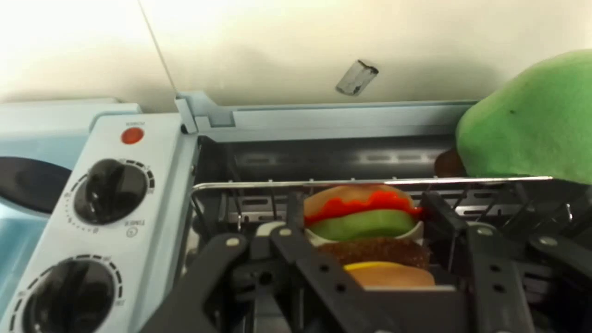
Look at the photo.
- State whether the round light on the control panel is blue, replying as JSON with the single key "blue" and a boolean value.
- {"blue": false}
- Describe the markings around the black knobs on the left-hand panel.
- Small dark tick marks form a ring around each knob.
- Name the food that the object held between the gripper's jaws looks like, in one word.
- Burger
- In this picture, how far from the camera is the point at pixel [532, 120]? In cm, please. Answer in a sentence.
- Seen from the camera, the point at pixel [532, 120] lies at a depth of 16.4 cm.
- The surface at [260, 73] is it farther from camera than the surface at [468, 274]? Return a boolean.
- True
- Estimate how far the toy burger at pixel [374, 252] lies from the point at pixel [532, 120] in the physical scene. In cm, please. Answer in a sentence.
- The point at pixel [532, 120] and the toy burger at pixel [374, 252] are 10.1 cm apart.
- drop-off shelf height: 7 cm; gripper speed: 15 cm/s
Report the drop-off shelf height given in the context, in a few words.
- 7 cm
